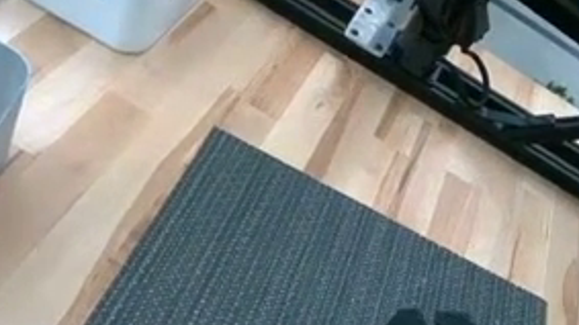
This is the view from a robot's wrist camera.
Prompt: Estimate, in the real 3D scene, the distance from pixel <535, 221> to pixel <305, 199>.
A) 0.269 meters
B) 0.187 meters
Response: A)

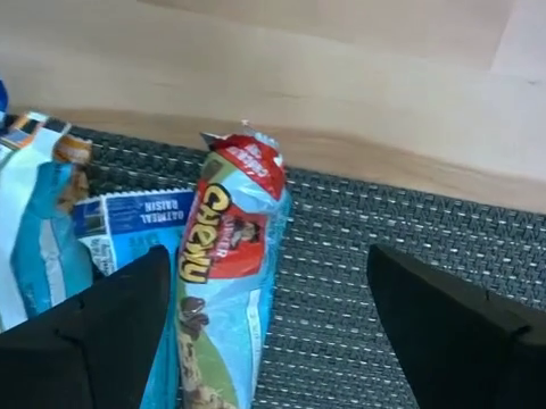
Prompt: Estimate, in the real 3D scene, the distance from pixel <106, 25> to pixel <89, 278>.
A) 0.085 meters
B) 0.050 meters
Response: A)

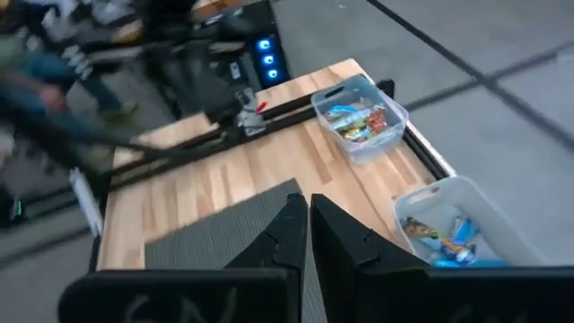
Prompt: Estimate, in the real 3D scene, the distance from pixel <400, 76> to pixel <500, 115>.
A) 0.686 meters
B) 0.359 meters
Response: A)

